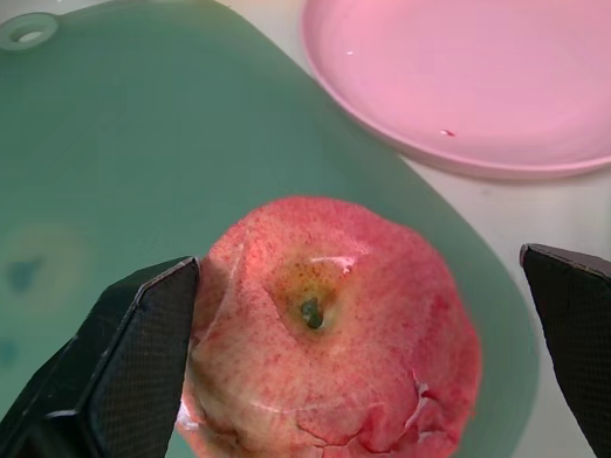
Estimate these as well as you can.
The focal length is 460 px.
What's the camera's distance to the spot at pixel column 145, row 285? [cm]
Answer:
~8 cm
Distance of the apple at column 329, row 408 relative to the spot at pixel column 149, row 175? [cm]
Answer:
~16 cm
Need depth of the apple at column 329, row 408 from the camera. [cm]
Answer:
~9 cm
By how much does the camera's distance to the spot at pixel column 149, row 175 exceed its distance to the spot at pixel column 576, row 229? [cm]
Answer:
~3 cm
What's the camera depth reading for the spot at pixel column 609, row 278? [cm]
Answer:
~7 cm
which is deeper the spot at pixel column 145, row 228 or the spot at pixel column 255, row 219
Answer:
The spot at pixel column 145, row 228
How far is the spot at pixel column 315, row 394 from me, looking through this camera? [cm]
Answer:
~9 cm
